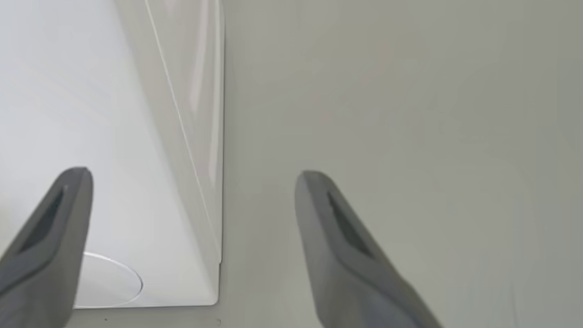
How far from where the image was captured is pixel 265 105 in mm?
569

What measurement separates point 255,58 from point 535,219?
1.047 ft

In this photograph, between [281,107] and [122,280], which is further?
[281,107]

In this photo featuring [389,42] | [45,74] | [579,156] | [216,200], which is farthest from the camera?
[389,42]

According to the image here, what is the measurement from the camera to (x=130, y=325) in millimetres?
444

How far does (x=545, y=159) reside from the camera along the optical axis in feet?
1.662

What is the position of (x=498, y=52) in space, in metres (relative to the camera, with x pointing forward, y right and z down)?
(0.585, 0.213, -0.118)

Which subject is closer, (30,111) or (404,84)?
(30,111)

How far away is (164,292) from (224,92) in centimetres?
25.6

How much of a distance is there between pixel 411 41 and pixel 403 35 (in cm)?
1.4

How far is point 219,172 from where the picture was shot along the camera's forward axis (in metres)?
0.461

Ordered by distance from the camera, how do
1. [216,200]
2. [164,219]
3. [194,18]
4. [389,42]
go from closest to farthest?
[164,219] → [194,18] → [216,200] → [389,42]

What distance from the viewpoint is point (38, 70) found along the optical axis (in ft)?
0.698

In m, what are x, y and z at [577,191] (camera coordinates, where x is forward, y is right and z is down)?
(0.485, 0.230, 0.020)

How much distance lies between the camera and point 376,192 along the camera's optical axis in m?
0.499

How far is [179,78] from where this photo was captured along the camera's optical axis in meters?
0.301

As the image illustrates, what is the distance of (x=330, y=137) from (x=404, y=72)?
116mm

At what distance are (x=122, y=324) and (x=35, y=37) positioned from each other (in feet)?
1.031

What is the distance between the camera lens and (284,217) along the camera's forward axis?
1.598 ft

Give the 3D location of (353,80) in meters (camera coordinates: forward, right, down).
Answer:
(0.580, 0.065, -0.091)

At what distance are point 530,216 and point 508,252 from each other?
0.040m

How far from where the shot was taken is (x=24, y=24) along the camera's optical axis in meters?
0.193

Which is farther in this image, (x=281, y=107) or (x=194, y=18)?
(x=281, y=107)
